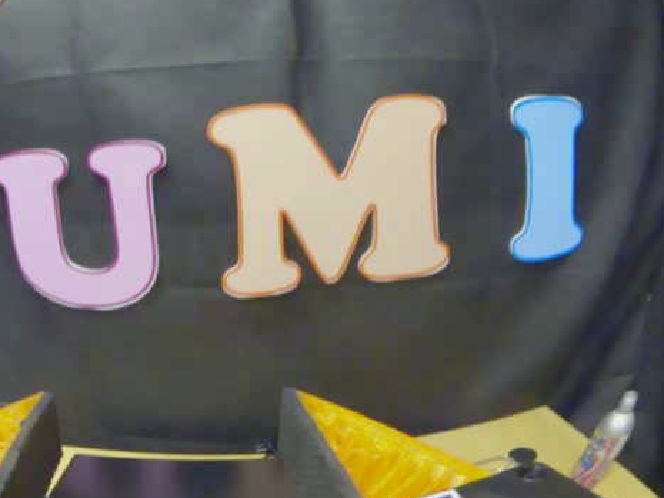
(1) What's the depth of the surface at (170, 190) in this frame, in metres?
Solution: 0.648
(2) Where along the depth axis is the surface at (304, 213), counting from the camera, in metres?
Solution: 0.673
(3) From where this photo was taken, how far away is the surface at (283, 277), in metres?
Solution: 0.688
